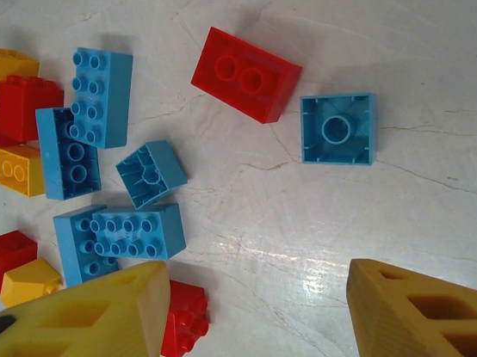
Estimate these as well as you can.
Is the blue brick seen at <338, 122> horizontally offset to the right of the gripper? Yes or no? -> yes
is the red two-stud brick seen at <249, 77> left or right of the blue brick seen at <338, 122> in this picture? -> left
